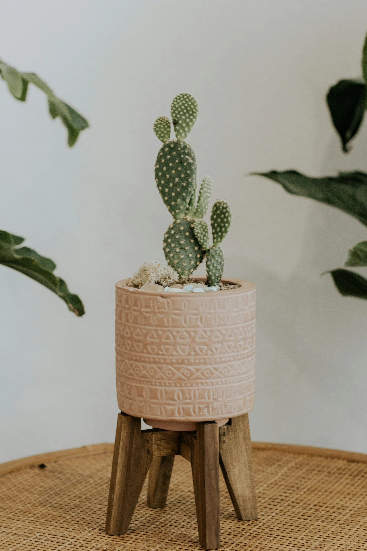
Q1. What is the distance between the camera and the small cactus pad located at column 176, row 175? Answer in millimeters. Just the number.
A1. 897

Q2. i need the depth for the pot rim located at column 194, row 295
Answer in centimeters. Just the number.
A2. 84.7

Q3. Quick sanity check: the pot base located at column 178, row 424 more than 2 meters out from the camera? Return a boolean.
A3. false

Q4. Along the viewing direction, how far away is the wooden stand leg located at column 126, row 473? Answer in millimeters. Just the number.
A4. 887

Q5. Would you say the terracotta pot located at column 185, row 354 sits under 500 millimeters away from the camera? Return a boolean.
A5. false

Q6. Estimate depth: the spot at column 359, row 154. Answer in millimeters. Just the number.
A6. 1200

